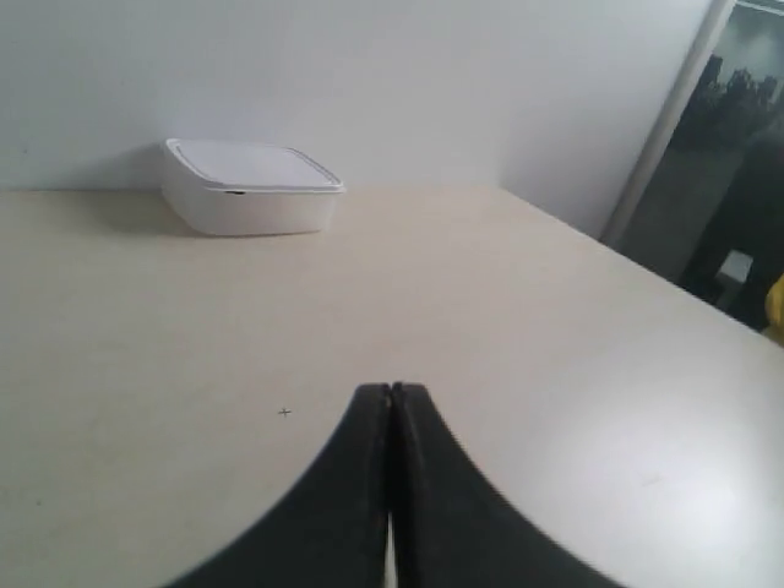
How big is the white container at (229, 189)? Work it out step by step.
Physical size ≈ 19.9 cm
Edges: (163, 185), (343, 192)
Size in pixels = sqrt((343 - 163)^2 + (192 - 185)^2) = 180 px
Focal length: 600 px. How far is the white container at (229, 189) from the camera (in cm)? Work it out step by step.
Distance from the camera = focal length * physical size / size in pixels = 600 * 19.9 / 180 = 66.3 cm
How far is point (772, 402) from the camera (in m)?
0.669
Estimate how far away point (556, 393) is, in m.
0.559
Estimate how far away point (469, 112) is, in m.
0.990
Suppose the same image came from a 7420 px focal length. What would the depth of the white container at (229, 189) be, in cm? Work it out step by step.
Distance from the camera = focal length * physical size / size in pixels = 7420 * 19.9 / 180 = 820.3 cm
